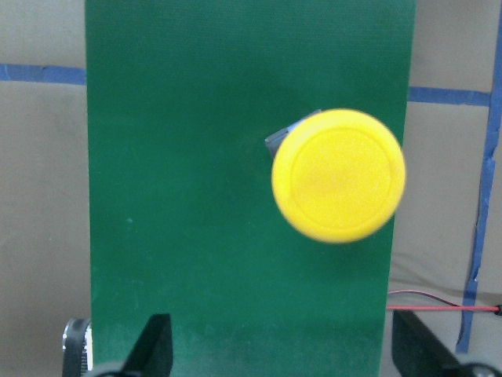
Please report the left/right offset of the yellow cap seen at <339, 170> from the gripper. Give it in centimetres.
I'd say 2.0 cm to the right.

